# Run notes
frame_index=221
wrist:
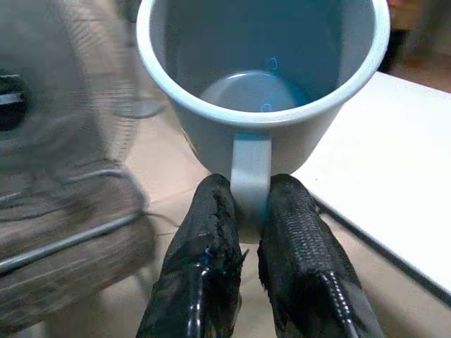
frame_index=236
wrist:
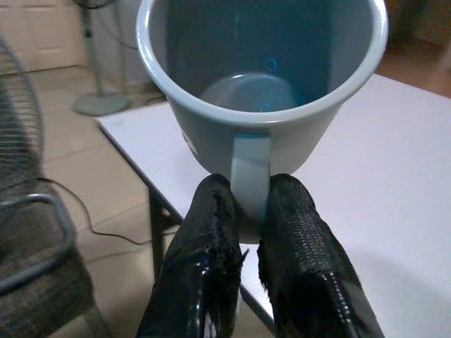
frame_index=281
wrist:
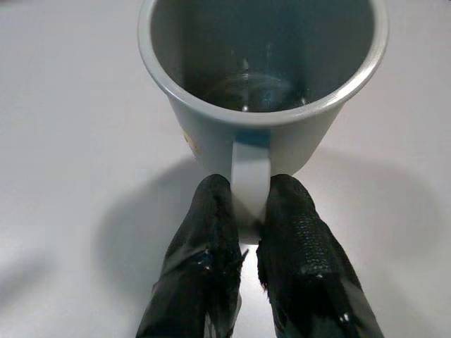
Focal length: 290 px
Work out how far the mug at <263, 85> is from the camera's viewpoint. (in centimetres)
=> 16.6 centimeters
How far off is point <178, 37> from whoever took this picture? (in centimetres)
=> 12.0 centimeters
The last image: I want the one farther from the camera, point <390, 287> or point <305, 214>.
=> point <390, 287>
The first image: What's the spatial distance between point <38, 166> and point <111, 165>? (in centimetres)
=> 22.2 centimeters
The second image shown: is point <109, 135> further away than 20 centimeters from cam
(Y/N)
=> Y
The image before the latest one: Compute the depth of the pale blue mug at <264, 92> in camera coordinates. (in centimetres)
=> 16.0 centimeters
